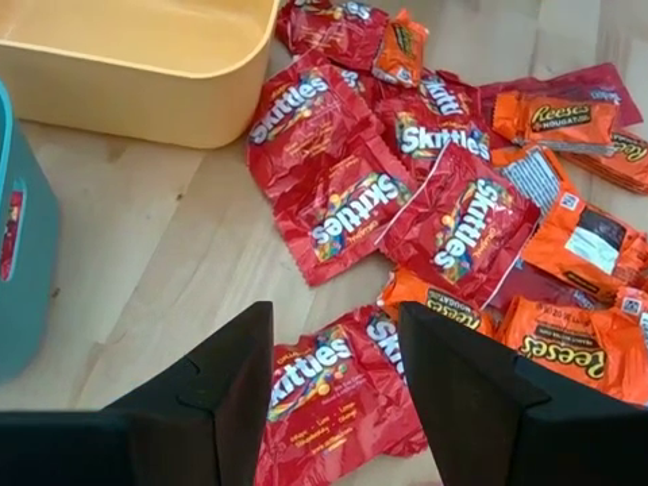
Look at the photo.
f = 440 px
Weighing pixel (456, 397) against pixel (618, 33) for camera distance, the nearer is pixel (456, 397).
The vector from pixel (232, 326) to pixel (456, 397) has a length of 44 mm.
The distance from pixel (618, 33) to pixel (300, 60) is 265 mm.
